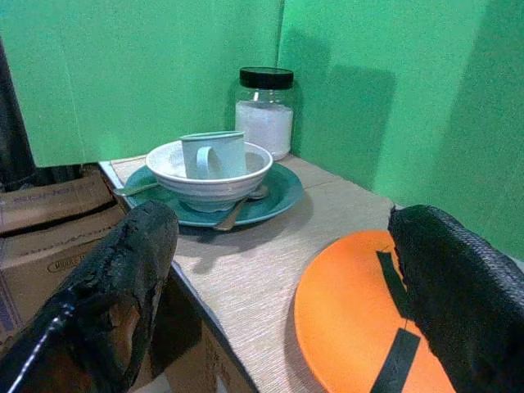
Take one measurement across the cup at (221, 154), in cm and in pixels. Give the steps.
True size ≈ 7.2 cm
Opposite edges: (183, 158), (244, 152)
Size in the image = √((244 − 183)² + (158 − 152)²) = 61 px
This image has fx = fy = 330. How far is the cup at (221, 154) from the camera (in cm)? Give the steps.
Distance from the camera = focal length × true size / size in the image = 330 × 7.2 / 61 = 39.0 cm
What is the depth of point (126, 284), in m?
0.065
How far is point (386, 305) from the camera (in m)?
0.291
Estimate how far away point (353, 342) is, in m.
0.253
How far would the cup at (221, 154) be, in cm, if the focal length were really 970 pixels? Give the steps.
Distance from the camera = focal length × true size / size in the image = 970 × 7.2 / 61 = 114.5 cm
